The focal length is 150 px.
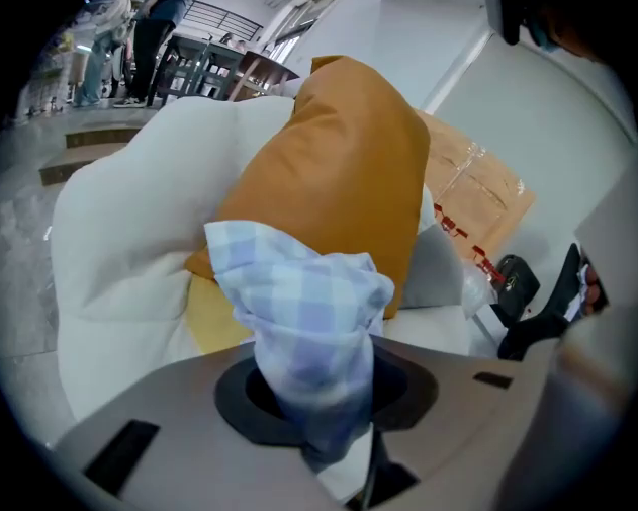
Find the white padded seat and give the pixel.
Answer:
(127, 231)

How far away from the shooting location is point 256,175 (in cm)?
17.0

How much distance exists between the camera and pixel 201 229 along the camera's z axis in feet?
0.634

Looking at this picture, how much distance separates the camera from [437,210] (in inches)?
21.19

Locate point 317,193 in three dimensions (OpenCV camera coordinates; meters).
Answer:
(-0.001, -0.065, 0.155)

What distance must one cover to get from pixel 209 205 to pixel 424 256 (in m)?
0.501

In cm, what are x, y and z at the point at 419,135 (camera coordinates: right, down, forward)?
(19.1, -23.3, 21.6)

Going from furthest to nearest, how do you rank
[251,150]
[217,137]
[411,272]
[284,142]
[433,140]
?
[433,140]
[411,272]
[251,150]
[217,137]
[284,142]

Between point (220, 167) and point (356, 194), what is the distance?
0.226m

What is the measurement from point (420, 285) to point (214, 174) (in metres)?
0.500

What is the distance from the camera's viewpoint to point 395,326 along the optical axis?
30.4cm

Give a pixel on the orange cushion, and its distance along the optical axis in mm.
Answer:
[352, 170], 157 mm

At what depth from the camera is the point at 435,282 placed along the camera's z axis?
1.137 ft

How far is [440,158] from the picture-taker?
626mm

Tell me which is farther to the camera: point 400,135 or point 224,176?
point 224,176

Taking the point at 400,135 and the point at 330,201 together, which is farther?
the point at 400,135

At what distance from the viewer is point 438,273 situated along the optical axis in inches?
13.85

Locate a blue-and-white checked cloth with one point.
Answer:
[299, 312]

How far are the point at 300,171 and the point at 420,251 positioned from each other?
39.5cm

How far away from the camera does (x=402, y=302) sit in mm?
353
